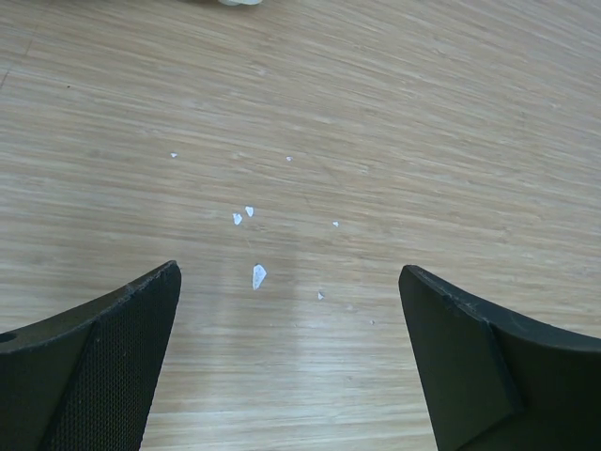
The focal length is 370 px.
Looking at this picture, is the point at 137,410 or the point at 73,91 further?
the point at 73,91

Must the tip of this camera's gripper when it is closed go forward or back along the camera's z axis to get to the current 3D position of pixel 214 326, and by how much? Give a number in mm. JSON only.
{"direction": "forward", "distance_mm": 81}

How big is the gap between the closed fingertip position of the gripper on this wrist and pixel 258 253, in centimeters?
10.5

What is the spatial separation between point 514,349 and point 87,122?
0.829 ft

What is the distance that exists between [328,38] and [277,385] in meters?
0.277

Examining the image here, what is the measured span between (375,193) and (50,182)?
0.728 ft

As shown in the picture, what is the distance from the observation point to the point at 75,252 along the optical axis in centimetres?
21.2

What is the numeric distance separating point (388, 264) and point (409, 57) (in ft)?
0.650

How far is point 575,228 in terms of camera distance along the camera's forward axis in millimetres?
372

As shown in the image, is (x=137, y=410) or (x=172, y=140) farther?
(x=172, y=140)

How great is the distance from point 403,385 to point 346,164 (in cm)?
17.1

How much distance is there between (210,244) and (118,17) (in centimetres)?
17.0

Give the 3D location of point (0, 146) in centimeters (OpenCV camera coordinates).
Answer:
(-17.3, -4.7, 21.0)

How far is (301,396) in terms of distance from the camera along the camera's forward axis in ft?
0.788

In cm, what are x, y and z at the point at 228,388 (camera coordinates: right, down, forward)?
(-4.5, 9.9, 22.5)

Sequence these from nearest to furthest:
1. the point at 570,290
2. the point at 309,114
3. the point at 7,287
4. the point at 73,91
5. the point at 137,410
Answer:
the point at 137,410
the point at 7,287
the point at 73,91
the point at 309,114
the point at 570,290

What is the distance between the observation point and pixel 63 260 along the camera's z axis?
0.685ft

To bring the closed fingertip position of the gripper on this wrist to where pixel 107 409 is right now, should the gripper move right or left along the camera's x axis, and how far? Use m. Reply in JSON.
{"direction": "left", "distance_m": 0.045}

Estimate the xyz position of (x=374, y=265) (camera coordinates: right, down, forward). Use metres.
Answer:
(0.055, 0.029, 0.280)

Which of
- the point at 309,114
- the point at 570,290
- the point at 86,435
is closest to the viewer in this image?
the point at 86,435

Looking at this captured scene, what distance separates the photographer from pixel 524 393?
72 millimetres

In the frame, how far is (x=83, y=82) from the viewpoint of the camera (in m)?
0.234

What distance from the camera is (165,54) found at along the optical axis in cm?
25.8

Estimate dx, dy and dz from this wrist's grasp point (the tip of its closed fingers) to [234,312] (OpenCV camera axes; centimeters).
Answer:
(-4.0, 3.6, 8.8)

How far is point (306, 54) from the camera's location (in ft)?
0.987

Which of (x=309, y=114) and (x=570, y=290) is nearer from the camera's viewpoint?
(x=309, y=114)

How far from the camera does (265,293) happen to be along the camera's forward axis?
9.70 inches
